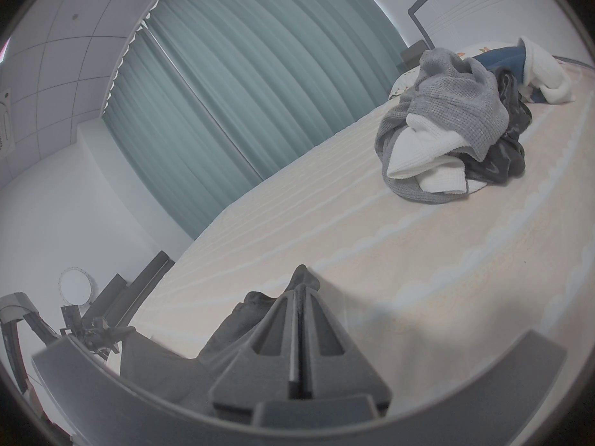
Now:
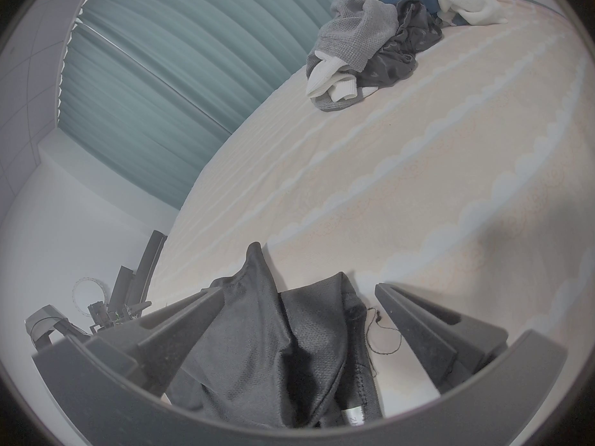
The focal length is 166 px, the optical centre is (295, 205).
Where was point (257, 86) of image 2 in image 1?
[298, 139]
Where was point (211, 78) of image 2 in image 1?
[256, 121]
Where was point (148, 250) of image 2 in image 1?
[149, 269]
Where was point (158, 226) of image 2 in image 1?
[167, 249]
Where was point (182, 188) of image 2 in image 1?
[202, 219]
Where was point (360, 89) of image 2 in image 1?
[467, 183]
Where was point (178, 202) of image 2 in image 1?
[195, 233]
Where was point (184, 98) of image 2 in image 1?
[225, 134]
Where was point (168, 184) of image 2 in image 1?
[189, 211]
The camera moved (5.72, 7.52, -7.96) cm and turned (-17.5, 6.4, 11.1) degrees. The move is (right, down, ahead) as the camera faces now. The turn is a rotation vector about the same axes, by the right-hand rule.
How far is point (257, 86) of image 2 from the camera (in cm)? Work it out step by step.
Same point in image 1: (298, 139)
Lens distortion: too large to triangulate
Depth ≈ 116.4 cm
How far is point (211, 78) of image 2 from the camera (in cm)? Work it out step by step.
Same point in image 1: (256, 121)
Lens distortion: too large to triangulate
Depth ≈ 105.5 cm
